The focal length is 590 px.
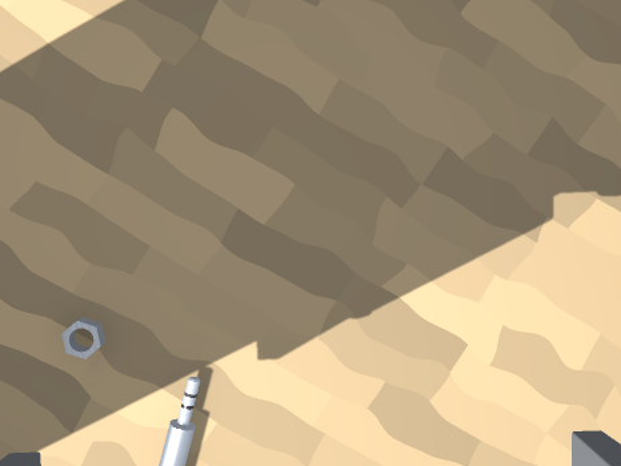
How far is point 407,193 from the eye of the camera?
0.562 ft

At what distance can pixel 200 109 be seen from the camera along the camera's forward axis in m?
0.17

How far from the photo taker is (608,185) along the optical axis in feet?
0.57

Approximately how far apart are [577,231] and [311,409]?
0.10 meters

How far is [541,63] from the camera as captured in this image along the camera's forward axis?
0.17 m

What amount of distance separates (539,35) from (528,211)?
0.05m

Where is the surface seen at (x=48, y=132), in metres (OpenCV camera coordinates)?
(-0.073, -0.028, 0.165)

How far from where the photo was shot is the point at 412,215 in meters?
0.17

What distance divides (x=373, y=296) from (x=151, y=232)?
0.07 m

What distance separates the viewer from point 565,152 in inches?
6.81

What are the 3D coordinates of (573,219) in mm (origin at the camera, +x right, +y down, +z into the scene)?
(79, -4, 175)

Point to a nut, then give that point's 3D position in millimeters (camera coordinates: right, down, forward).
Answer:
[75,345], at (-66, 32, 167)

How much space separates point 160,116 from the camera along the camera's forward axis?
16.6cm

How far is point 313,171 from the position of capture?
0.556 feet

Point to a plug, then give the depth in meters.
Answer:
(177, 442), 0.165 meters

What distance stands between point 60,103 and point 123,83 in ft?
0.06
